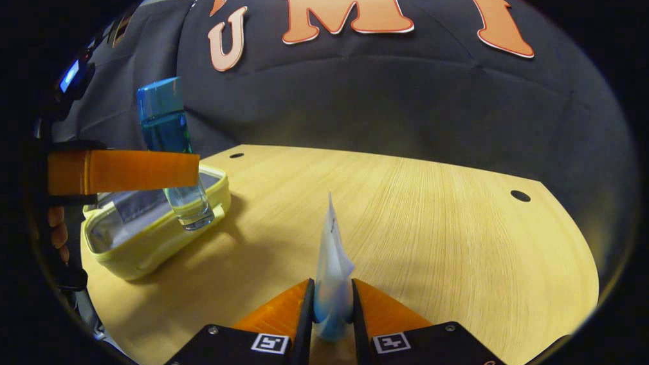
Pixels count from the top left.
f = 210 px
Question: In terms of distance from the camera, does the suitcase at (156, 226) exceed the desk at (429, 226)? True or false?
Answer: false

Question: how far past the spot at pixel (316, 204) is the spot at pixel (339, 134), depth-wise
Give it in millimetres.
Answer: I'd say 221 millimetres.

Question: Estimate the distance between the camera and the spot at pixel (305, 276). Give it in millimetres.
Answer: Maybe 212 millimetres.

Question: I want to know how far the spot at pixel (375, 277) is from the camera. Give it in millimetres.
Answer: Depth: 208 millimetres.

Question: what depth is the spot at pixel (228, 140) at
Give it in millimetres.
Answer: 770 millimetres from the camera.

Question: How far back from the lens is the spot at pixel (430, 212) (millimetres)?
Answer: Its depth is about 308 millimetres.

